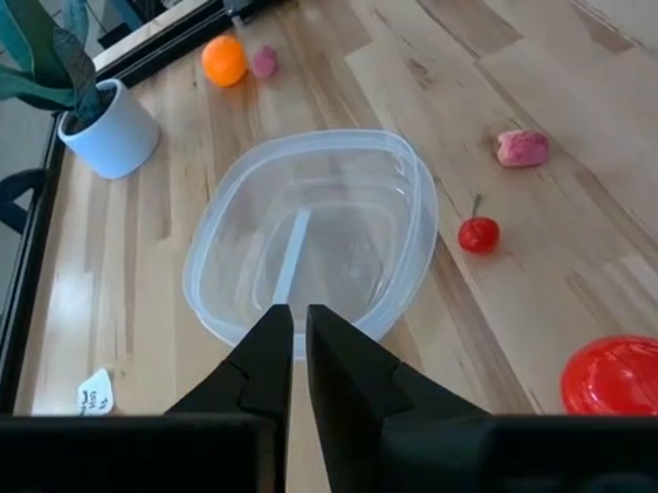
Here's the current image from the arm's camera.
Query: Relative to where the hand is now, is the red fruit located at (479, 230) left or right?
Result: right
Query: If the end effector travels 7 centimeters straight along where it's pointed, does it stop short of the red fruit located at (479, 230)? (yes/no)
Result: yes
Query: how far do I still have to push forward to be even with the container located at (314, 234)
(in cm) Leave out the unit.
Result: 23
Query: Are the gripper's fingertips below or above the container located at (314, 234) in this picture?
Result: below
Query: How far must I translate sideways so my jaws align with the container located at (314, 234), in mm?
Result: right: 27
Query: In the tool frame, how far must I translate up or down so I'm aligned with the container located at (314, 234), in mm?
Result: down: 51
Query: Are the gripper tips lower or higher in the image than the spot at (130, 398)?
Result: higher
